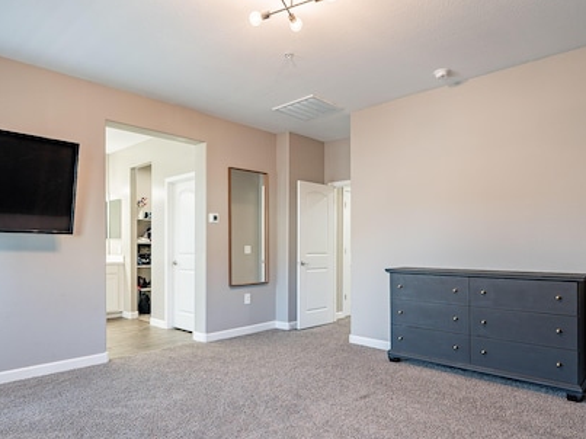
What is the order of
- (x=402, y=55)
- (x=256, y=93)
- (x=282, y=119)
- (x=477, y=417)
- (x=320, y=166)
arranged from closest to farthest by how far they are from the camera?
(x=477, y=417) < (x=402, y=55) < (x=256, y=93) < (x=282, y=119) < (x=320, y=166)

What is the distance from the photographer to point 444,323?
3.72 meters

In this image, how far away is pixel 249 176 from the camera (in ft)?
18.2

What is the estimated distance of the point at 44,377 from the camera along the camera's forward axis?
3435 mm

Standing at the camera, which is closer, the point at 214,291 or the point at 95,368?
the point at 95,368

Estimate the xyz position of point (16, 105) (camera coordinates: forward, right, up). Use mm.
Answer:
(3495, -2335, 954)

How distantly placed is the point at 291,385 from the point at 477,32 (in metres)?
3.06

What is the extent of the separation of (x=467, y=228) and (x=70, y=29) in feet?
12.2

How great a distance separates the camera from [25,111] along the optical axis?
3.53 meters

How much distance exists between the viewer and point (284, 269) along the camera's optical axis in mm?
5664

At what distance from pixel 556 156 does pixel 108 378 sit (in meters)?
4.23

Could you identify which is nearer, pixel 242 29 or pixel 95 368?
pixel 242 29

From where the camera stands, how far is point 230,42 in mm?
3293

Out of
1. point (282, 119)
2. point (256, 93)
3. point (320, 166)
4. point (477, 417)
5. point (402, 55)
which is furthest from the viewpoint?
point (320, 166)

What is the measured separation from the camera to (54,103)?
3.72m

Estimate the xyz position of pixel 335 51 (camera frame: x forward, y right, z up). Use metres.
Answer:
(3.47, 0.33, 1.34)

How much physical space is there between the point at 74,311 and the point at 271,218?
2760 millimetres

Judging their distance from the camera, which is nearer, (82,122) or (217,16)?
(217,16)

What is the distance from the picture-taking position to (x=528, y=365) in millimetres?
3251

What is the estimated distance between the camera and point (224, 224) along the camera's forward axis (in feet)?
17.0

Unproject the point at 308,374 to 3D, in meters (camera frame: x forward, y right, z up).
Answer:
(3.61, 0.14, -1.38)

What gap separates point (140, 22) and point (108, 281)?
4694 mm

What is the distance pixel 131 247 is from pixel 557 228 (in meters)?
5.80
